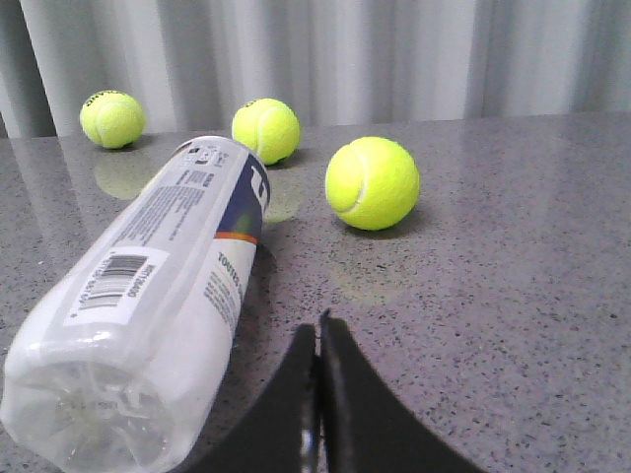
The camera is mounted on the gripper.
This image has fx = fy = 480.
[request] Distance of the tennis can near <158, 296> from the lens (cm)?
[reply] Depth: 17.0 cm.
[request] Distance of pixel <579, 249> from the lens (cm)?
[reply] Depth: 31.5 cm.
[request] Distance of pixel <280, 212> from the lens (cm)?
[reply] Depth: 38.7 cm.
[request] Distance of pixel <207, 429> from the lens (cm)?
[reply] Depth: 20.0 cm.
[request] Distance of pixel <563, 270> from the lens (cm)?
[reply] Depth: 29.4 cm.
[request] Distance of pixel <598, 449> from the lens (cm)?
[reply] Depth: 18.1 cm.
